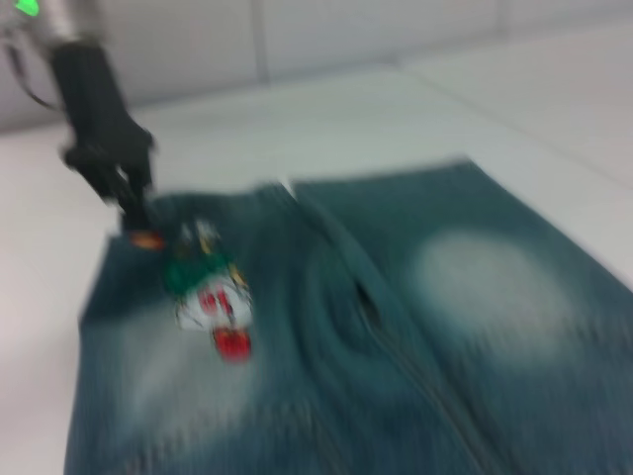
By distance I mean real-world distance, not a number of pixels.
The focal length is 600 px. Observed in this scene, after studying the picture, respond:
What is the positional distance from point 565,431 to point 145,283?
31.7 centimetres

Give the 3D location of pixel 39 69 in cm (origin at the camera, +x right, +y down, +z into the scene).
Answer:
(-35.5, -21.2, 75.8)

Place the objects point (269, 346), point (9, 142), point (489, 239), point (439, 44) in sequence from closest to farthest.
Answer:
point (269, 346), point (489, 239), point (9, 142), point (439, 44)

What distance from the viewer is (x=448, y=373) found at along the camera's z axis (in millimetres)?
363

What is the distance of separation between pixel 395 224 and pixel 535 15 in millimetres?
613

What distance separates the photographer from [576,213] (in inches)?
19.85

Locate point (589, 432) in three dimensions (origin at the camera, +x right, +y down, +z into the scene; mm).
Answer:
(143, 103, 323)

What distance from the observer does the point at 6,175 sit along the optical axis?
0.670 meters

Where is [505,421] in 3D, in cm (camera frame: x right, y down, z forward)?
(10.0, 9.9, 33.0)

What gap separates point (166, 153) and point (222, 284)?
0.272 m

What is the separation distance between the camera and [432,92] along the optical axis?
787 mm

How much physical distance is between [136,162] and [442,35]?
611 millimetres

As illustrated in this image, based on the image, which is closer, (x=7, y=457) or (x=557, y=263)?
(x=7, y=457)

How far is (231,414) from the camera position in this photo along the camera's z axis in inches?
13.97

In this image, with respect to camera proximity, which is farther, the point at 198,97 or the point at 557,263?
the point at 198,97

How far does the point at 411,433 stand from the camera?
330mm

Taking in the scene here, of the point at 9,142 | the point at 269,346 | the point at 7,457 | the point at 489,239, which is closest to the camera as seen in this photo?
the point at 7,457

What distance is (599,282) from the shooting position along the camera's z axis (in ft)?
1.403

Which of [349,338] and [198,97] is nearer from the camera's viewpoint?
[349,338]

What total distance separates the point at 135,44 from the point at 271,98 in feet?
0.611

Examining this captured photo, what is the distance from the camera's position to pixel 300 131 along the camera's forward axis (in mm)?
712

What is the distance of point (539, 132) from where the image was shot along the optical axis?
0.649 meters

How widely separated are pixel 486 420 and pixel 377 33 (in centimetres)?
67.9
